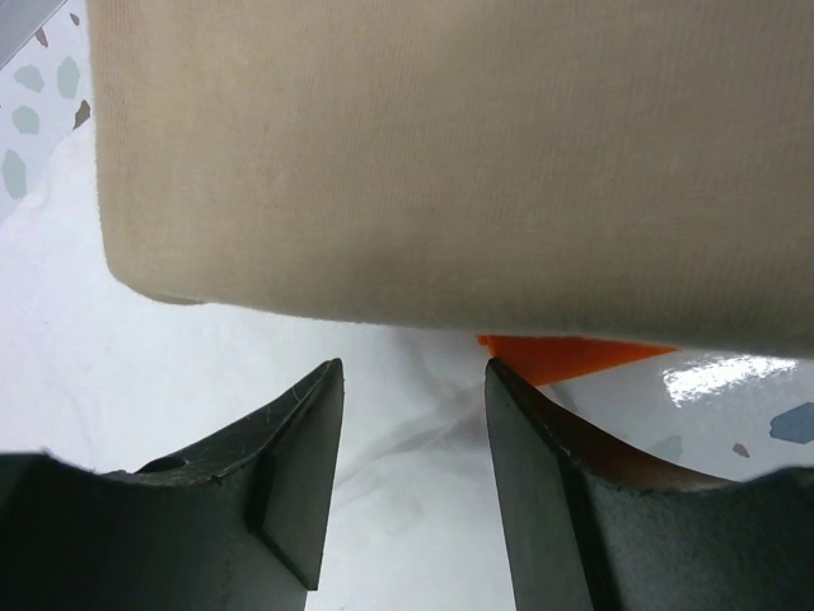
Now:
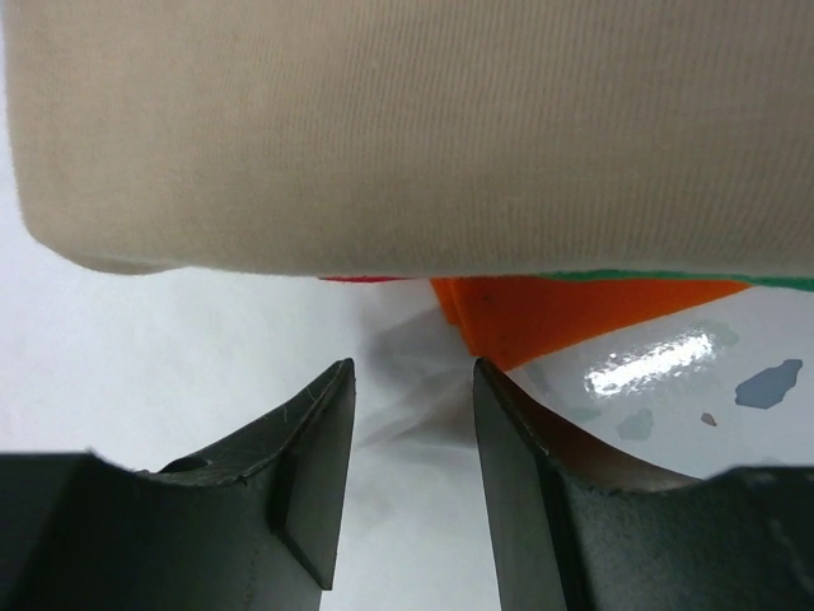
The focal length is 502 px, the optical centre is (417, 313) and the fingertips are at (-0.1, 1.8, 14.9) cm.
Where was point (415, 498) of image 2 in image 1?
[445, 503]
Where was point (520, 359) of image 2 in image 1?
[547, 379]
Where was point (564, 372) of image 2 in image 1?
[591, 394]
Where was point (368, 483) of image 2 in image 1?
[402, 487]
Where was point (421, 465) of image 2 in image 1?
[451, 472]
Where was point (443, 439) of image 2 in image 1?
[472, 448]
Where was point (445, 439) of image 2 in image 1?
[474, 448]
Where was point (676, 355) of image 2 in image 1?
[707, 384]
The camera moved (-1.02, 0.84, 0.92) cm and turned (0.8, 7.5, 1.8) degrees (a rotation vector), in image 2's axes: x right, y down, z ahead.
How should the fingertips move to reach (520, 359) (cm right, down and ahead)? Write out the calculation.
In image 1: (547, 379)
Lens distortion: small
Corrected for the turn = (547, 379) rotated by (-0.8, -7.5, -1.8) degrees = (481, 381)
Shift in x = 481 - 520 = -39 px
Pixels from centre = 481 - 417 = 64 px
Depth = (focal length * move right - pixels from centre * move ahead) / shift = (502 * (-1.02) - 64 * 0.92) / (-39) = (-512.04 - 58.88) / (-39) = -570.92 / (-39) = 14.6 cm
Right of the camera = (x - centre x) * depth / focal length = (520 - 417) * 14.6 / 502 = 3.0 cm
Down from the camera = (y - centre y) * depth / focal length = (359 - 313) * 14.6 / 502 = 1.3 cm
Offset = (right, down, depth) - fingertips = (3.0, 1.3, 14.6) - (-0.1, 1.8, 14.9) = (3.1, -0.5, -0.3) cm
Between the fingers? maybe
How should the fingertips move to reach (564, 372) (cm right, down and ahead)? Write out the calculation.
In image 1: (591, 394)
Lens distortion: small
Corrected for the turn = (591, 394) rotated by (-0.8, -7.5, -1.8) degrees = (523, 394)
Shift in x = 523 - 564 = -41 px
Pixels from centre = 523 - 417 = 106 px
Depth = (focal length * move right - pixels from centre * move ahead) / shift = (502 * (-1.02) - 106 * 0.92) / (-41) = (-512.04 - 97.52) / (-41) = -609.56 / (-41) = 14.9 cm
Right of the camera = (x - centre x) * depth / focal length = (564 - 417) * 14.9 / 502 = 4.4 cm
Down from the camera = (y - centre y) * depth / focal length = (372 - 313) * 14.9 / 502 = 1.8 cm
Offset = (right, down, depth) - fingertips = (4.4, 1.8, 14.9) - (-0.1, 1.8, 14.9) = (4.5, 0.0, 0.0) cm
Between the fingers? maybe
